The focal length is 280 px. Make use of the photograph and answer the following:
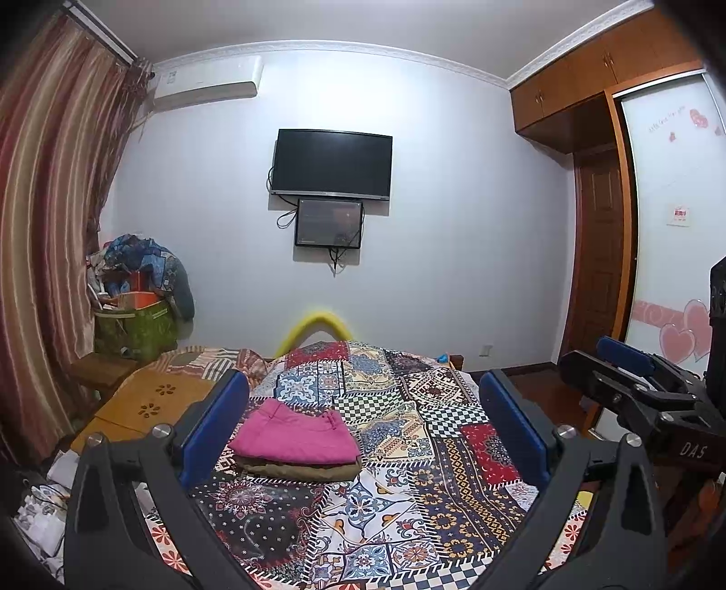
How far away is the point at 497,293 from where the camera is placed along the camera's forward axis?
194.6 centimetres

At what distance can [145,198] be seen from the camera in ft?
4.68

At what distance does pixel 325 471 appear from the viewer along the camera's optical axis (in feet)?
1.51

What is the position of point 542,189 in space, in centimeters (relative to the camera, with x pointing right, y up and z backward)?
(149.7, 86.1, -187.3)

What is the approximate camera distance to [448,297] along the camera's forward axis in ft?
6.19

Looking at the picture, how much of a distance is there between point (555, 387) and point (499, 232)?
4.473 ft

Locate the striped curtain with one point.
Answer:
[41, 228]

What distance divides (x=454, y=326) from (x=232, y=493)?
1.82m

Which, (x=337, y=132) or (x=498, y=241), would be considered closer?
(x=337, y=132)

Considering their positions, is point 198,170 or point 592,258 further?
point 592,258

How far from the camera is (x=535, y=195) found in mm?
1870

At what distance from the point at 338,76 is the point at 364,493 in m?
2.17

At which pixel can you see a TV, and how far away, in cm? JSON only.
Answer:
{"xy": [332, 166], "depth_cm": 155.9}

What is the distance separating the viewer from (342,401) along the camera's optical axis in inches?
30.65

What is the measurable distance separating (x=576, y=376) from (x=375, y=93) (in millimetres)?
2035

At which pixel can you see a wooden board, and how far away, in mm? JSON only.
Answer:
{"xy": [146, 405], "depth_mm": 602}

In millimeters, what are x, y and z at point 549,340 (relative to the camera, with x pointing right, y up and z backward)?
(1699, -441, -2129)

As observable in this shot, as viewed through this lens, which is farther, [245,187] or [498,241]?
[498,241]

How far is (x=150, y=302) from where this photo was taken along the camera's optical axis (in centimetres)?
127.7

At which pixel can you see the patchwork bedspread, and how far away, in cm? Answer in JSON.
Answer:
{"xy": [409, 453], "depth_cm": 50.6}

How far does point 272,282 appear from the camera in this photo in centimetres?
168.2
